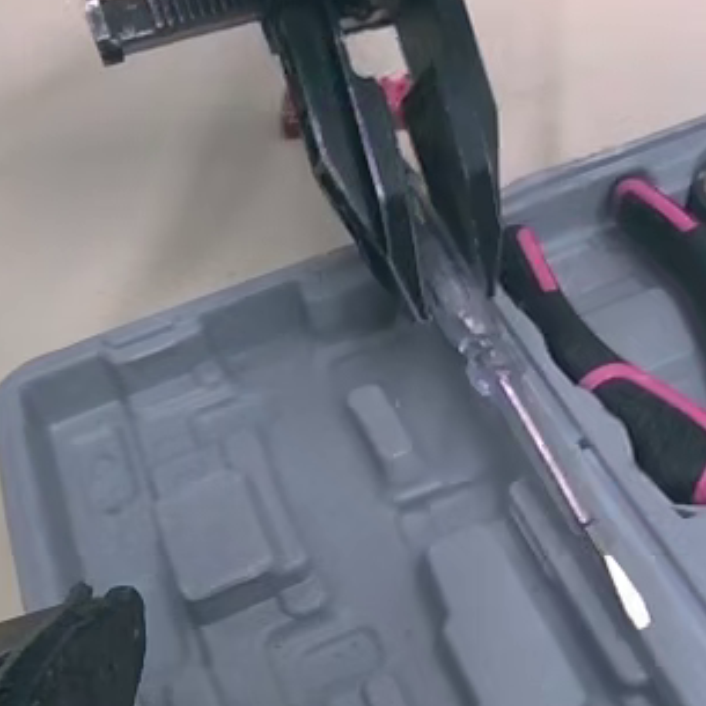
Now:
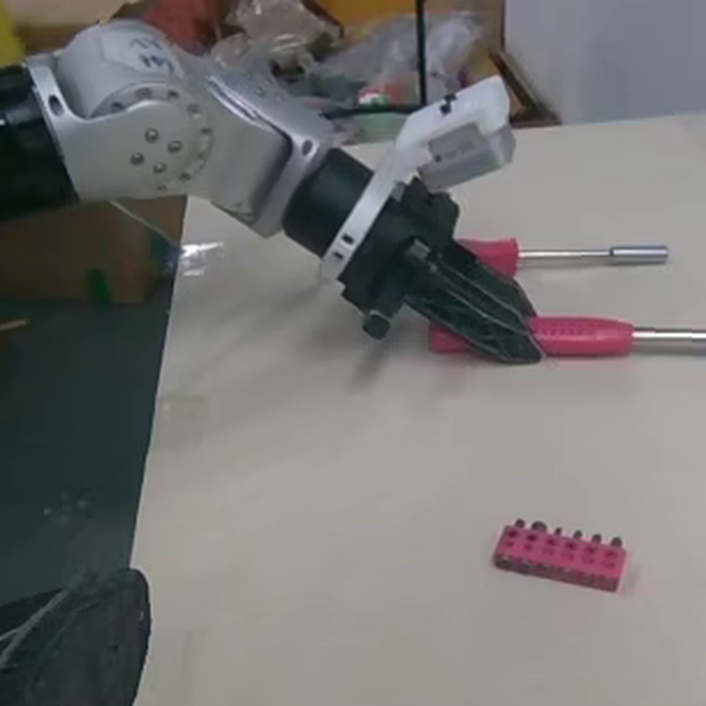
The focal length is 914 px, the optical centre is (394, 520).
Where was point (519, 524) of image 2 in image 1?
hidden
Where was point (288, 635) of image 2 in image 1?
[72, 250]
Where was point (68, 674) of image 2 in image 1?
on the gripper
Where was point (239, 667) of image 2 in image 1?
[25, 291]
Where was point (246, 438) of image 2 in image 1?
out of view
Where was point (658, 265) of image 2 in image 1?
out of view
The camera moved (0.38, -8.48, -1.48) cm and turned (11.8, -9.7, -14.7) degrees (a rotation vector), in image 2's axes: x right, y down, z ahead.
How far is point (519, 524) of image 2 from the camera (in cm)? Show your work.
Same point in image 1: hidden, so can't triangulate
Depth: about 36.9 cm
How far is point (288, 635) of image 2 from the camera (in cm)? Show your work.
Same point in image 1: (72, 250)
Lens distortion: small
Without the rotation = (72, 250) rotated by (-11.8, 9.7, 14.7) degrees = (295, 403)
Disparity in y = 403 - 635 = -232 px
Pixels from centre = 403 - 520 = -117 px
Depth = (focal length * move down - pixels from centre * move ahead) / disparity = (914 * (-8.48) - (-117) * (-1.48)) / (-232) = (-7750.72 - 173.16) / (-232) = -7923.88 / (-232) = 34.2 cm
